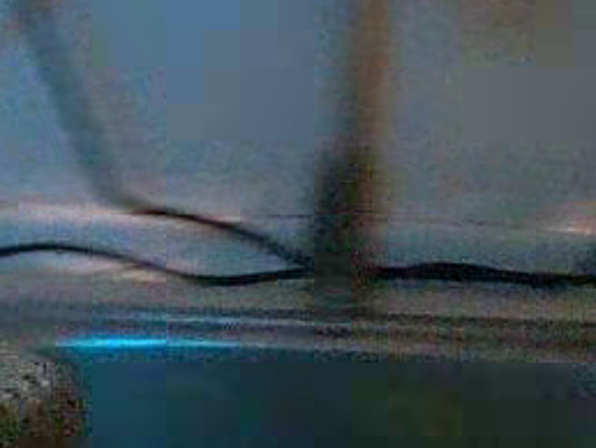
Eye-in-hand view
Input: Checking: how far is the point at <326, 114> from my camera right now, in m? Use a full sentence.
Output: The distance between the lens and the point at <326, 114> is 0.53m.
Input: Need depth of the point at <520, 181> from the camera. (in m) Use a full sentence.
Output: The estimated depth of the point at <520, 181> from the camera is 0.54m.
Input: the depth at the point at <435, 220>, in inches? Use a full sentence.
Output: Relative to the camera, the point at <435, 220> sits at a depth of 22in.
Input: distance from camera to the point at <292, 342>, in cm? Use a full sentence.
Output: In camera coordinates, the point at <292, 342> has a depth of 48cm.
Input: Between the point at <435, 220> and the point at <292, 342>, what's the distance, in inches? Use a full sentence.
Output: The distance from the point at <435, 220> to the point at <292, 342> is 5in.
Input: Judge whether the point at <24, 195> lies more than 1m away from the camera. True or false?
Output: False
